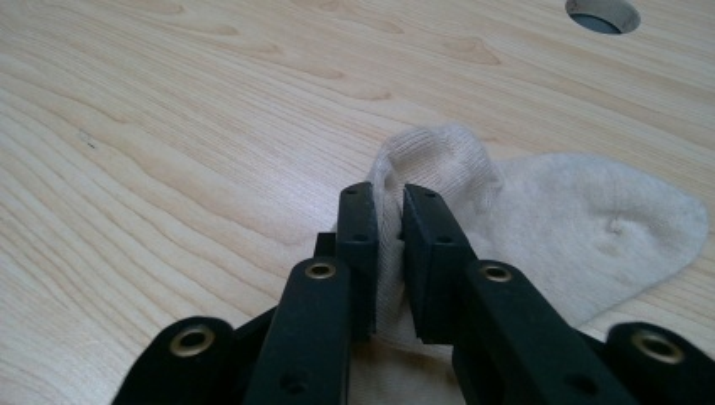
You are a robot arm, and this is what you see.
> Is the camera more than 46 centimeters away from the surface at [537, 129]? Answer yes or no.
no
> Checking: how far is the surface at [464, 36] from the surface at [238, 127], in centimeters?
15.8 centimeters
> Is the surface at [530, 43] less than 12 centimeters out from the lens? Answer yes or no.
no
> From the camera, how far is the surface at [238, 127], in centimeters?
20.2 centimeters
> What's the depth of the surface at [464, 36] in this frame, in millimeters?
241 millimeters
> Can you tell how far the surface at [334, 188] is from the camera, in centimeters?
18.2 centimeters
